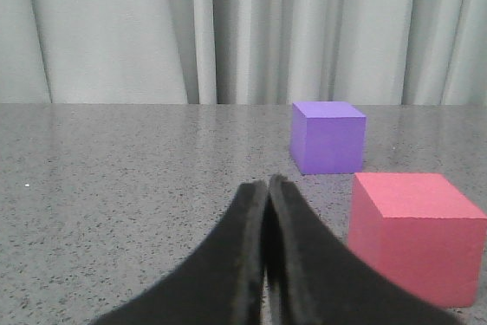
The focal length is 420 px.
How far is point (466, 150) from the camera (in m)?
0.508
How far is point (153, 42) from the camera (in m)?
0.631
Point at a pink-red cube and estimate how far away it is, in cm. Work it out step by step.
Location: (418, 230)
Edge pixels: (348, 231), (483, 245)
Size in the image = sqrt((483 - 348)^2 + (245 - 231)^2) = 136 px
Actual size ≈ 8.2 cm
Distance = focal length * actual size / size in the image = 420 * 8.2 / 136 = 25.3 cm
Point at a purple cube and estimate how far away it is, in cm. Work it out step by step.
Location: (327, 139)
Edge pixels: (291, 137), (364, 137)
Size in the image = 364 - 291 = 73 px
Actual size ≈ 7.8 cm
Distance = focal length * actual size / size in the image = 420 * 7.8 / 73 = 44.9 cm
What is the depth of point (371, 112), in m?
0.658
